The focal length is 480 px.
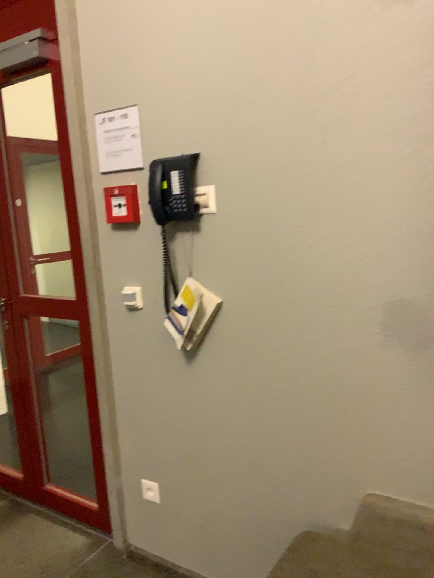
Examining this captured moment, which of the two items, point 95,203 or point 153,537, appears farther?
point 153,537

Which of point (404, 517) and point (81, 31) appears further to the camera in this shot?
point (81, 31)

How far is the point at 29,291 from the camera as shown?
2.33 meters

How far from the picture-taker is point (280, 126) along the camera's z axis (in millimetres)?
1385

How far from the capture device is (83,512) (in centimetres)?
227

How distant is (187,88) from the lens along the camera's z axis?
154cm

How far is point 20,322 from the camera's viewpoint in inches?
91.7

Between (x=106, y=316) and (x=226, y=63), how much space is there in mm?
1031

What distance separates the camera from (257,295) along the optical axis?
1.52 meters

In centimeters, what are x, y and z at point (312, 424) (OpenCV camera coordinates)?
(30, 44, 149)

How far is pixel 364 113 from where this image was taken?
1.25 metres

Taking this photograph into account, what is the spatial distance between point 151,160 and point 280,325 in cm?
71

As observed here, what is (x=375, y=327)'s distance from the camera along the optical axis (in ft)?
4.36

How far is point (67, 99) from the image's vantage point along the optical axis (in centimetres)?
185

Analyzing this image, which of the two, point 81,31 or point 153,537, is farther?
point 153,537

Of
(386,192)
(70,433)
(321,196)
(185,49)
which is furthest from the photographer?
(70,433)

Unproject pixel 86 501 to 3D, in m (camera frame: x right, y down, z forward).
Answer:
(-0.63, 1.05, 2.30)

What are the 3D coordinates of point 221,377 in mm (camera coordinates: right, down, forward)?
(19, 325, 1646)

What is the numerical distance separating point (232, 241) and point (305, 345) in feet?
1.30

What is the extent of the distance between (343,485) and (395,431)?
0.85ft

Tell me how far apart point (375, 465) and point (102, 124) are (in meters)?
1.47

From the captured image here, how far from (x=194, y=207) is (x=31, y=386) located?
1.41 metres

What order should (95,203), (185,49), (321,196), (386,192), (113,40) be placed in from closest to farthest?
1. (386,192)
2. (321,196)
3. (185,49)
4. (113,40)
5. (95,203)
